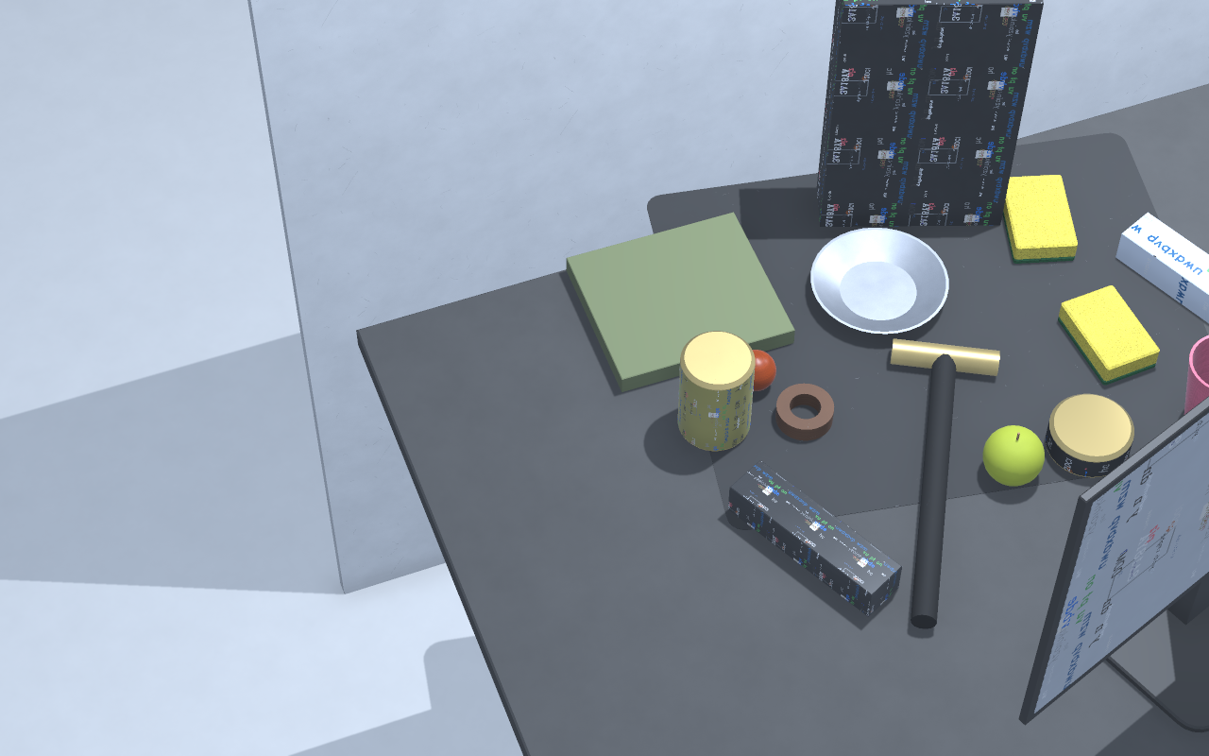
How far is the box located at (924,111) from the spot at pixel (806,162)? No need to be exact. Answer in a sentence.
A straight line from the box located at (924,111) to the spot at pixel (806,162) would be 0.6 m long.

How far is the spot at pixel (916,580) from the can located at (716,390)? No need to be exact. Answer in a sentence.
A straight line from the spot at pixel (916,580) to the can located at (716,390) would be 0.3 m long.

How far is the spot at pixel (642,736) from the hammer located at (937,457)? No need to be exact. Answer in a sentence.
A straight line from the spot at pixel (642,736) to the hammer located at (937,457) would be 0.4 m long.

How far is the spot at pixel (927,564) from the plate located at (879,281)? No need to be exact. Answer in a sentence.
A straight line from the spot at pixel (927,564) to the plate located at (879,281) would be 0.4 m long.

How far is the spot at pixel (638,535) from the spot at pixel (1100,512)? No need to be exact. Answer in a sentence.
A straight line from the spot at pixel (638,535) to the spot at pixel (1100,512) would be 0.6 m long.

